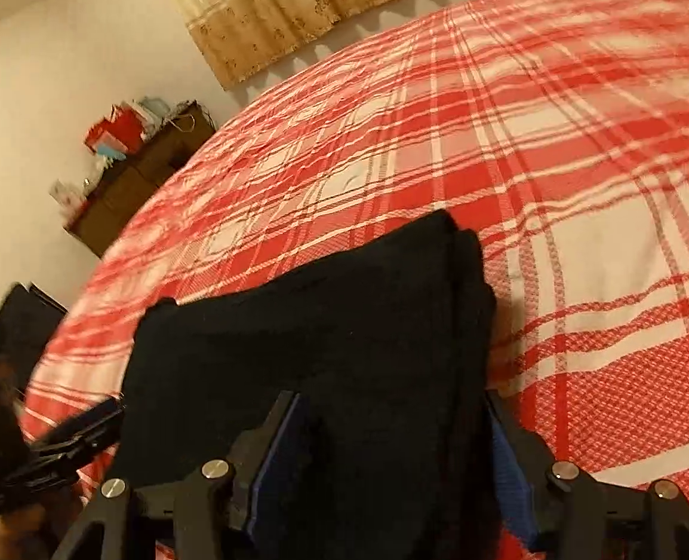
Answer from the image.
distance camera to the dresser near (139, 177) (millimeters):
1823
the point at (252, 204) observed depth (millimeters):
377
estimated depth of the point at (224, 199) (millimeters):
457
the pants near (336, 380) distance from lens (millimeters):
121
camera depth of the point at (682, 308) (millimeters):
79
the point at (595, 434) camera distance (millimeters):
78
